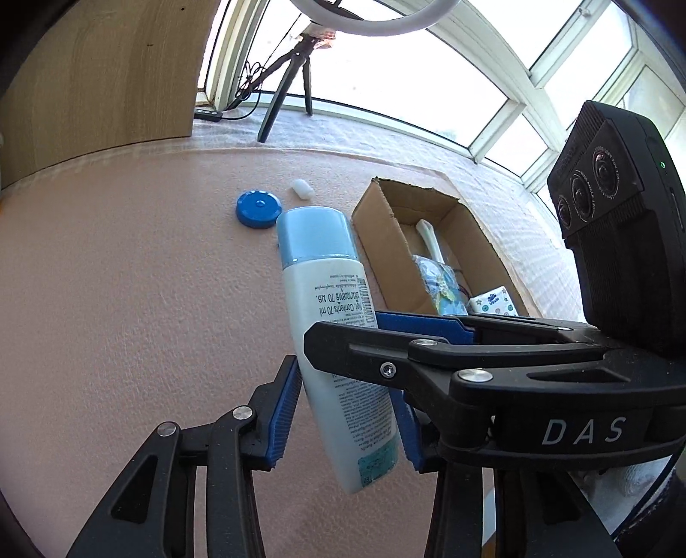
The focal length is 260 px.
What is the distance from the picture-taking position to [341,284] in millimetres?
115

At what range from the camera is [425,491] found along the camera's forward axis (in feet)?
0.59

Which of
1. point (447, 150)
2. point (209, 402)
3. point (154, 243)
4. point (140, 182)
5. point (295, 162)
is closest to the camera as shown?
point (209, 402)

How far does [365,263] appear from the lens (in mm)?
293

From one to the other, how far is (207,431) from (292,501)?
0.13 metres

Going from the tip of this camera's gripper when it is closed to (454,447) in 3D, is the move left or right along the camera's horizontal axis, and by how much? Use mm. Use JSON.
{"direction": "right", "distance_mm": 22}

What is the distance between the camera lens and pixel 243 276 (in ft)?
0.73

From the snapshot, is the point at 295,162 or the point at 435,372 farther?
the point at 295,162

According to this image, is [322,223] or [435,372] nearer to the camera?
[435,372]

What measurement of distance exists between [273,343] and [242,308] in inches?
1.54

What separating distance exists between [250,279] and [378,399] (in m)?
0.16

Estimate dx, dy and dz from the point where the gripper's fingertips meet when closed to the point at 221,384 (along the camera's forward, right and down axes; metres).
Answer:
(0.040, -0.090, 0.033)

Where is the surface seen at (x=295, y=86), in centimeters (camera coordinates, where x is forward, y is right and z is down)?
(43.9, -10.7, -44.7)

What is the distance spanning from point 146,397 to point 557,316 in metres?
0.76

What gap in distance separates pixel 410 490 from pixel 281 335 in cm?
17.8

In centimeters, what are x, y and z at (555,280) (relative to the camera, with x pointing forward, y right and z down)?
(62.1, 64.9, -3.8)

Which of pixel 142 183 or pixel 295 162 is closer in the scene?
pixel 142 183

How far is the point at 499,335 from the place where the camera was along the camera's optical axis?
0.11 meters

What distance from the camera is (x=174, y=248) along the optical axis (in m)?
0.21

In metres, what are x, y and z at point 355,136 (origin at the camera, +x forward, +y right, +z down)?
(0.488, 0.023, -0.330)

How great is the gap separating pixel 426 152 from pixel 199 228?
638 mm

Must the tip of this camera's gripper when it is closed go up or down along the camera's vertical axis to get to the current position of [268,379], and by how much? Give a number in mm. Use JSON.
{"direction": "down", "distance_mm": 31}

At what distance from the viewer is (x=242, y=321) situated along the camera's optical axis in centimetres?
20.3

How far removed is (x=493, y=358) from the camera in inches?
2.37

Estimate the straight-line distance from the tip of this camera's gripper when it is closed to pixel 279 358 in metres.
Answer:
0.09

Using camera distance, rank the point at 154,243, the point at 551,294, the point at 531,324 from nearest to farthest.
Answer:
1. the point at 531,324
2. the point at 154,243
3. the point at 551,294

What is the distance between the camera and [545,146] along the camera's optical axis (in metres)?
0.99
